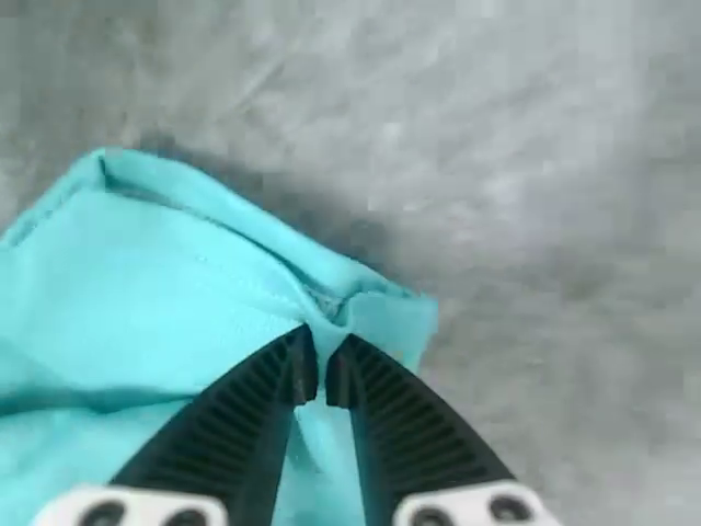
Question: Estimate, in the real 3D scene, the distance from the spot at pixel <205, 184> to the spot at pixel <675, 43>. A rough figure will do.
Answer: 0.12m.

Question: Is the spot at pixel <570, 450> further back in the scene than the spot at pixel <675, 43>? Reply YES or NO.
Answer: YES.

Question: Distance from camera to the spot at pixel <234, 69> minus distance to the spot at pixel <223, 430>: what is it? A rough figure will do.
Answer: 0.03m.

Question: Depth order question: does the spot at pixel <111, 377> come after the spot at pixel <198, 73> going away from the camera? Reply YES or NO.
Answer: YES.

Question: depth from camera for the spot at pixel <205, 184>
A rough figure will do.
Answer: 0.13m.

